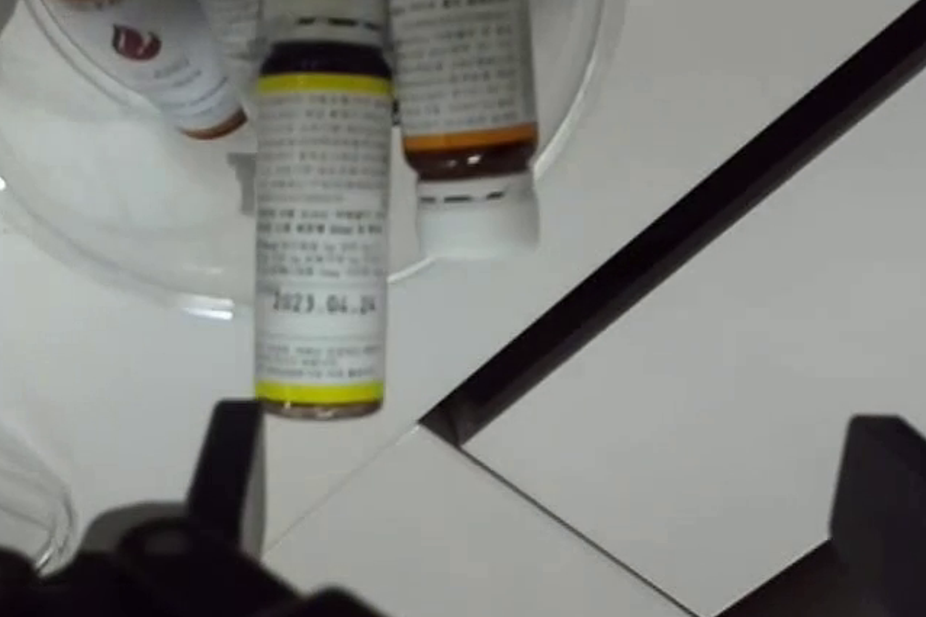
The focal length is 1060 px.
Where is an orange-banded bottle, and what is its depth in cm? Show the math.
Pixel: (456, 0)
Edges: (390, 30), (531, 21)
Apparent size = √((531 - 390)² + (30 - 21)²) = 141 px
Real size ≈ 2.5 cm
Distance = focal length × real size / apparent size = 1060 × 2.5 / 141 = 18.8 cm
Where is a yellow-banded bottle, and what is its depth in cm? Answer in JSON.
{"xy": [320, 234], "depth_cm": 18.8}
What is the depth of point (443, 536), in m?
0.361
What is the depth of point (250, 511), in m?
0.131
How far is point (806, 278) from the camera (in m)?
0.320
